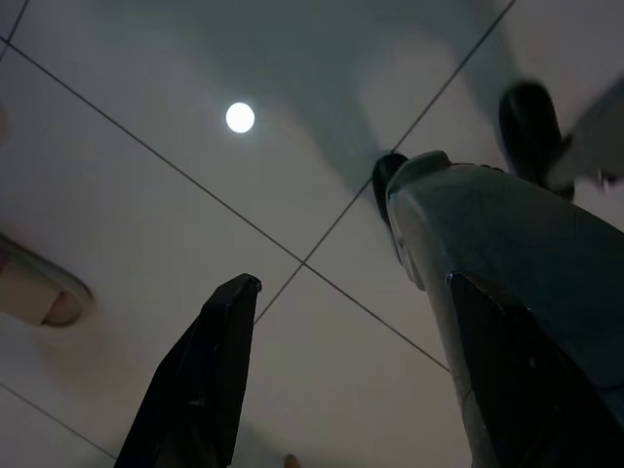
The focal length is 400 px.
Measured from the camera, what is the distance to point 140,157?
0.597 metres

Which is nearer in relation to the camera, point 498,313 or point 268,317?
point 498,313

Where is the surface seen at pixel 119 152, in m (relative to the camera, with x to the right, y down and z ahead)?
(-0.296, -0.122, 0.595)

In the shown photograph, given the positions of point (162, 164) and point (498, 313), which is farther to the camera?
point (162, 164)

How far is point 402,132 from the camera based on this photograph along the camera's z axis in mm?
566

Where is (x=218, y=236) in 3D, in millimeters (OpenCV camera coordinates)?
(-150, 5, 616)

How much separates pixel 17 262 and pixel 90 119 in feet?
0.852

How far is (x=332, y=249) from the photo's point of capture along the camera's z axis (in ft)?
2.087

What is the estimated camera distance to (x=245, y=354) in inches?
3.81

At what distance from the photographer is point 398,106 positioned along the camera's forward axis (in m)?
0.555

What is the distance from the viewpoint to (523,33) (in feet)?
1.767

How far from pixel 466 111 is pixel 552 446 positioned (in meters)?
0.575

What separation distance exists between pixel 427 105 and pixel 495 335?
540 millimetres

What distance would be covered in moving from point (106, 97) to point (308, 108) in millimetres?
293

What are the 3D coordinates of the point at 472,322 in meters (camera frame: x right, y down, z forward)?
(0.038, 0.022, 0.097)

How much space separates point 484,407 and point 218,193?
0.551m

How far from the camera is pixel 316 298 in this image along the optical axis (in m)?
0.661

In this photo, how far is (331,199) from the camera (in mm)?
602

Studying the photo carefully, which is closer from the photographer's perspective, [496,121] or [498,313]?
[498,313]

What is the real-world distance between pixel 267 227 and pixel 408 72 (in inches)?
11.76

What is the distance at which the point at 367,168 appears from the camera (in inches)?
23.05
